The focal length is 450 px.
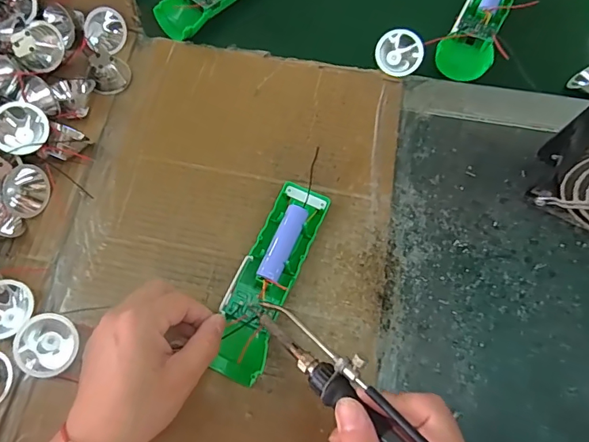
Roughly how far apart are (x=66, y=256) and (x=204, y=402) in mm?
161

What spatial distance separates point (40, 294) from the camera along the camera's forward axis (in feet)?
1.12

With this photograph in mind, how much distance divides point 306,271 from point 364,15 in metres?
0.42

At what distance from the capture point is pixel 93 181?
0.38 metres

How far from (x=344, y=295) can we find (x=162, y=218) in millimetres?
165

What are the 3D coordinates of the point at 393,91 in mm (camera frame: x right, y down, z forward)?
(91, -121, 430)

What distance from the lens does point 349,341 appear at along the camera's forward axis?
364 millimetres

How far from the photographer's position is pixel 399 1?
0.60 m

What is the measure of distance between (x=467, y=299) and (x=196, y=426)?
0.762 ft

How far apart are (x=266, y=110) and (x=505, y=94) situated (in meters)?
0.22

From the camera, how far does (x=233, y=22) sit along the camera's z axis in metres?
0.66

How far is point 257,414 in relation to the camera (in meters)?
0.34

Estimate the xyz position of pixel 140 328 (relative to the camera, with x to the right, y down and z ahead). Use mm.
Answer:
(-94, 64, 268)

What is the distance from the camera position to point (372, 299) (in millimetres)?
375

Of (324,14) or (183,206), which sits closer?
(183,206)

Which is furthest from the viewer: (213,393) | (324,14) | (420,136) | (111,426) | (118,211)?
(324,14)

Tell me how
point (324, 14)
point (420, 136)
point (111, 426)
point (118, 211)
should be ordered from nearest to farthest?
point (111, 426)
point (118, 211)
point (420, 136)
point (324, 14)

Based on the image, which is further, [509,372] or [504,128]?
[504,128]

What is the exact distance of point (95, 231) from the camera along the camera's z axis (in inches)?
14.55

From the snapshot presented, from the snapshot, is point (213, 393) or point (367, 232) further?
point (367, 232)

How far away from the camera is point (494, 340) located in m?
0.38

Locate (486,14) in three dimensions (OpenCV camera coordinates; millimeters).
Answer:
(177, -193, 435)

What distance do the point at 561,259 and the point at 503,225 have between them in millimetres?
49
